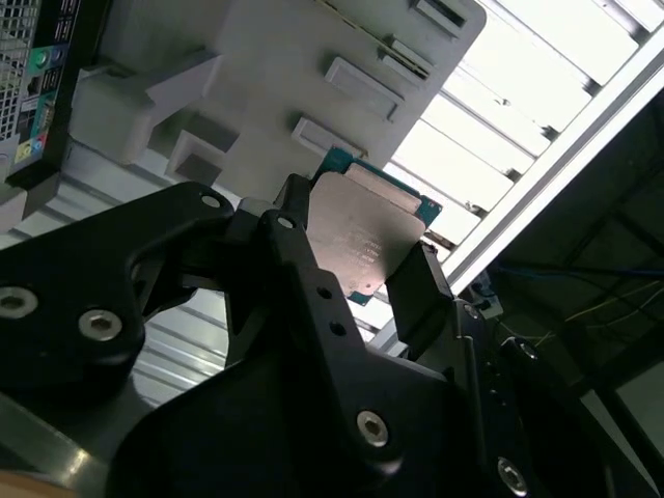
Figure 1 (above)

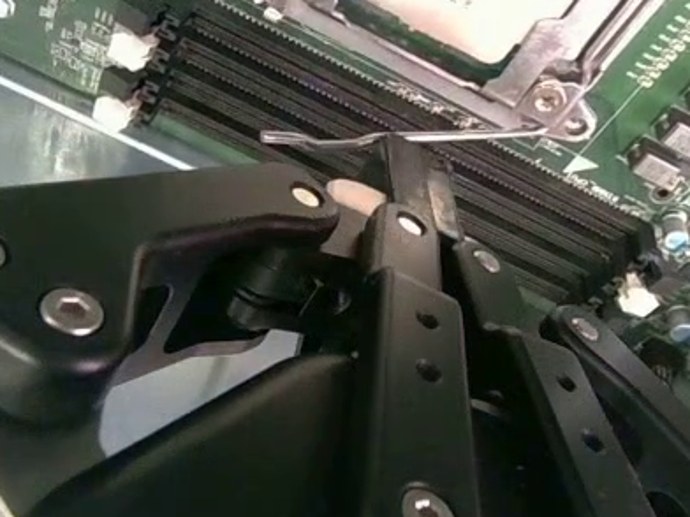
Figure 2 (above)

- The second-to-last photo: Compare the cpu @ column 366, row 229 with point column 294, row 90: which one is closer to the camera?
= cpu @ column 366, row 229
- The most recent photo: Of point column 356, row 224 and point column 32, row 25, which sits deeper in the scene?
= point column 32, row 25
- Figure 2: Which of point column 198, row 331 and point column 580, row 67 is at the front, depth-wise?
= point column 198, row 331
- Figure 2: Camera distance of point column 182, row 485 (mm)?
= 65
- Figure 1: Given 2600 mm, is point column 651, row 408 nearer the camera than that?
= Yes
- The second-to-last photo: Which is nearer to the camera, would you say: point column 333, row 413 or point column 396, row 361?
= point column 333, row 413
